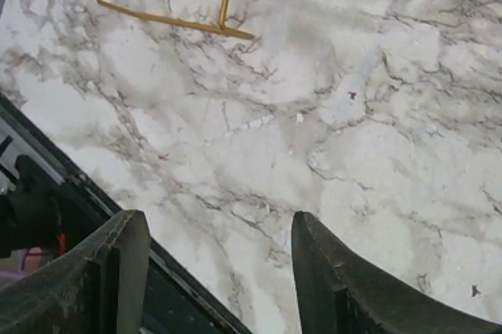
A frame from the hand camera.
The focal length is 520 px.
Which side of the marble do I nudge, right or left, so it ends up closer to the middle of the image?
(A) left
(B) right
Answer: (B) right
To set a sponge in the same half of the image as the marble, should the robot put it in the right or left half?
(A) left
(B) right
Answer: (B) right
